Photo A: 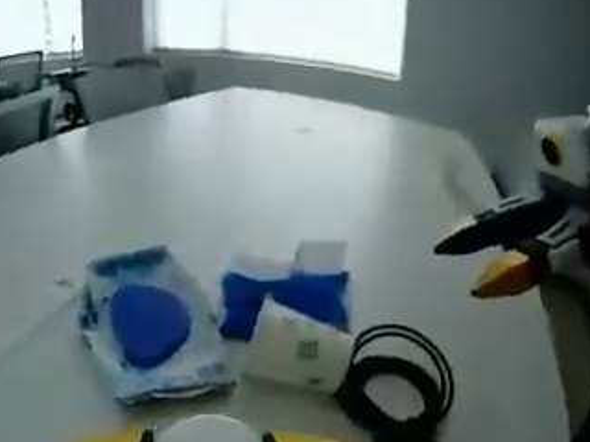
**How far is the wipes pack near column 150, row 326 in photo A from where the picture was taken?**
354 millimetres

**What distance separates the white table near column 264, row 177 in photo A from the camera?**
749 millimetres

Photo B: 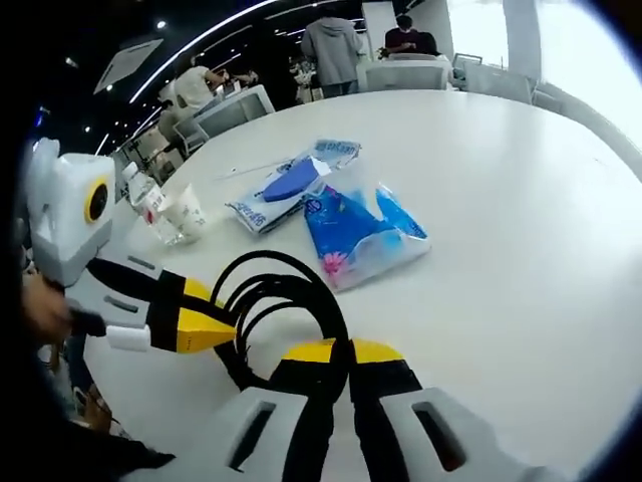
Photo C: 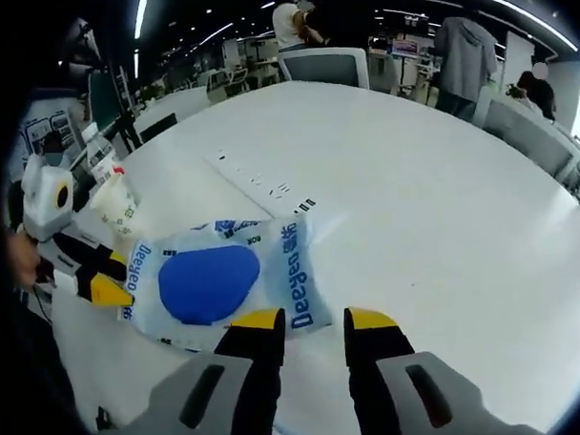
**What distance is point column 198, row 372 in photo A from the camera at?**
311 millimetres

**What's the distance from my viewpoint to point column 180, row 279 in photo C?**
165 millimetres

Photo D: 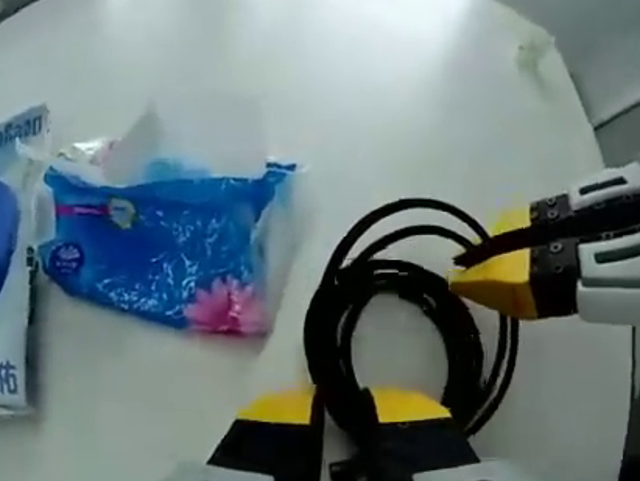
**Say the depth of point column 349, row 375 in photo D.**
146 millimetres

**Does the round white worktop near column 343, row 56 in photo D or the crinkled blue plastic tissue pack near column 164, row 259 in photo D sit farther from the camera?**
the round white worktop

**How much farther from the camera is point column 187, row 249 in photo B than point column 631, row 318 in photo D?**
230 millimetres

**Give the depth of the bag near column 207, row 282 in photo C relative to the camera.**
159 millimetres

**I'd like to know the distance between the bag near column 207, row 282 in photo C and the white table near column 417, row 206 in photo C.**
237 millimetres

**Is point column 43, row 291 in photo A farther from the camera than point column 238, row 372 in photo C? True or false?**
true

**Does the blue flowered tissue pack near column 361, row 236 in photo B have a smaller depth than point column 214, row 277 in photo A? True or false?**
true

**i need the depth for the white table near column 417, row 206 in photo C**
205 millimetres

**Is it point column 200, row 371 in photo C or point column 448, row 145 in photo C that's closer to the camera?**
point column 200, row 371 in photo C

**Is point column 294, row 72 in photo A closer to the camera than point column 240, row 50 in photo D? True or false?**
false

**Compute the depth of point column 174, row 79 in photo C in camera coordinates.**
3383 millimetres

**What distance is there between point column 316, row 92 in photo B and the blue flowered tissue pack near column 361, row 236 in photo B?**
2803 millimetres

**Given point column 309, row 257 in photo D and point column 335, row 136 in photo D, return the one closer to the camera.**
point column 309, row 257 in photo D

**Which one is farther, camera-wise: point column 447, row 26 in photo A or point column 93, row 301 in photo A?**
point column 447, row 26 in photo A

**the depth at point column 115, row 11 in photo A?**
2694 millimetres

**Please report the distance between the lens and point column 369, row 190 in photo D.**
211 millimetres

